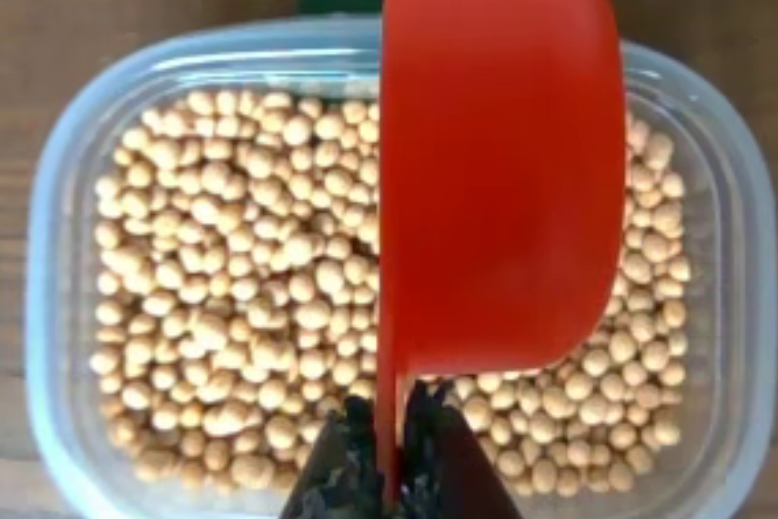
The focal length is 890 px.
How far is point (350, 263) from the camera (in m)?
0.214
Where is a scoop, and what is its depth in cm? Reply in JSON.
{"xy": [500, 214], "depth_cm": 9.2}
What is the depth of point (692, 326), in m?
0.206
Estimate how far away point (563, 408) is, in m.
0.208
